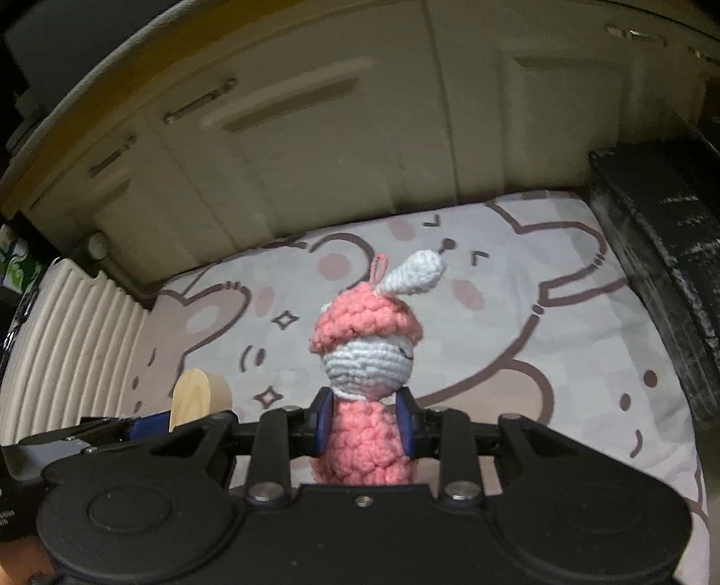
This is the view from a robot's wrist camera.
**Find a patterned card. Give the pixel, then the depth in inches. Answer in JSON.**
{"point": null, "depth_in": null}

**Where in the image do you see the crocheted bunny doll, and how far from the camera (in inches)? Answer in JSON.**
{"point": [366, 356], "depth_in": 5.3}

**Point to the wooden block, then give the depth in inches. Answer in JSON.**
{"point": [197, 396], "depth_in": 8.1}

